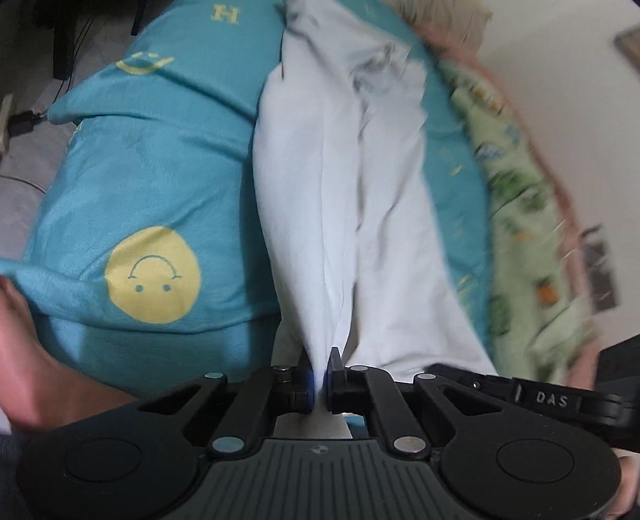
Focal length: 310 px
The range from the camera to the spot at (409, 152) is 0.398 m.
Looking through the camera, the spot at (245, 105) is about 0.272 m away.
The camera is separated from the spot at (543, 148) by 0.855 m.
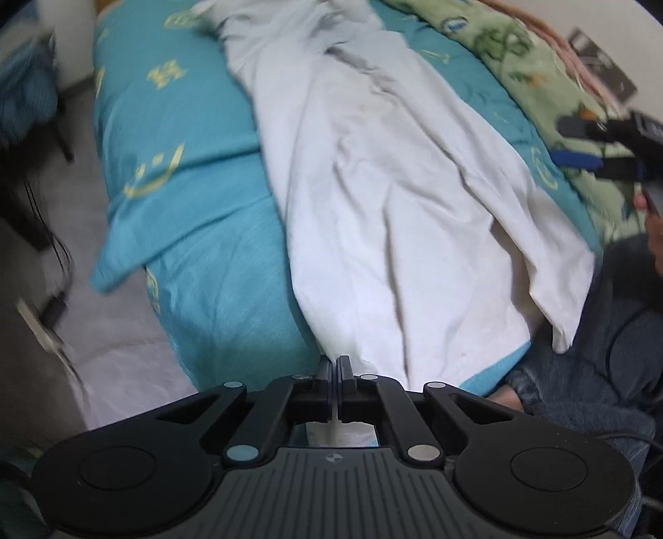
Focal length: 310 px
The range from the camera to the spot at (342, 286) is 0.202 m.
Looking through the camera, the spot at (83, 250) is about 0.546 m away.
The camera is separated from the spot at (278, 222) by 0.229 m.
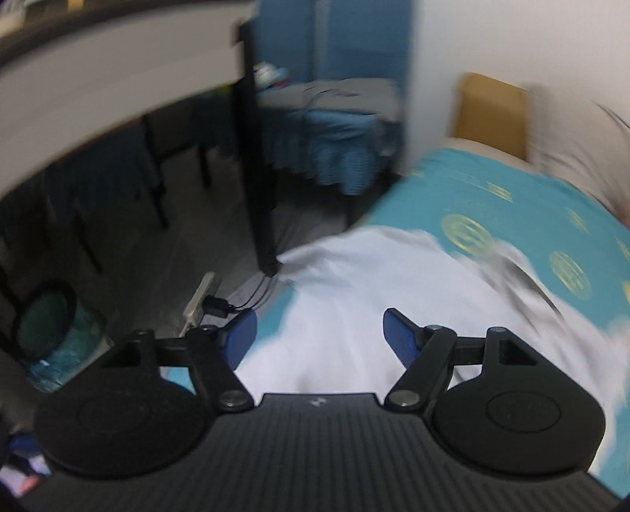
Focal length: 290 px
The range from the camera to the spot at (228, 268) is 0.879 m.
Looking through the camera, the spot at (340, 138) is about 0.762 m away.
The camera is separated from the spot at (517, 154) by 0.675 m.
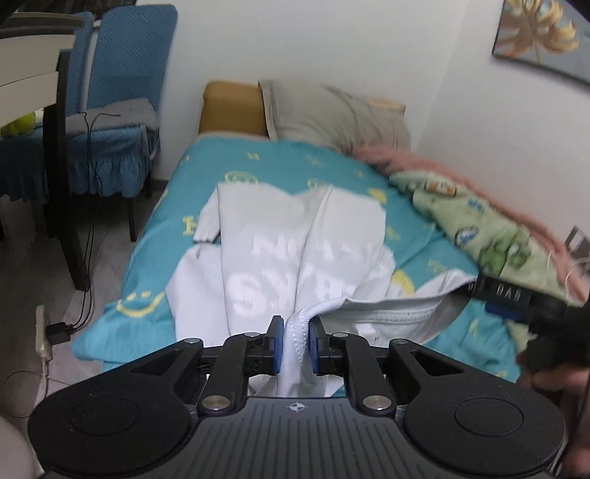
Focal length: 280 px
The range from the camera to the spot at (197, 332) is 0.244 m.
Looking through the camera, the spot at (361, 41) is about 0.934 m away.
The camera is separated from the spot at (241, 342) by 0.095 m.
